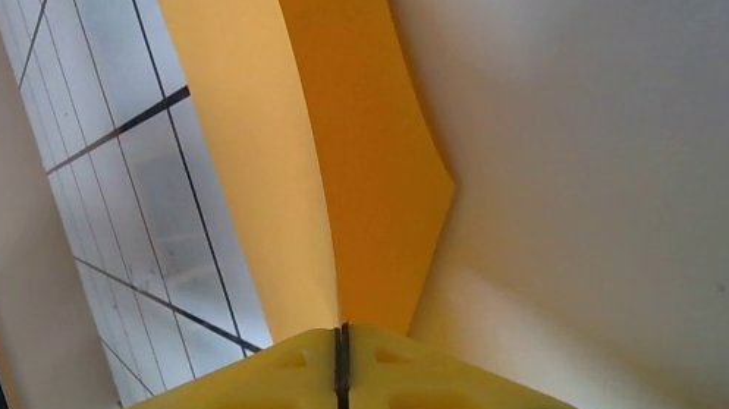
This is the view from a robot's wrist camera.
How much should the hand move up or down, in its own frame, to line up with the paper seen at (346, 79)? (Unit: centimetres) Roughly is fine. 4 centimetres up
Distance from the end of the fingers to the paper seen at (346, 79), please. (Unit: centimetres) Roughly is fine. 5 centimetres
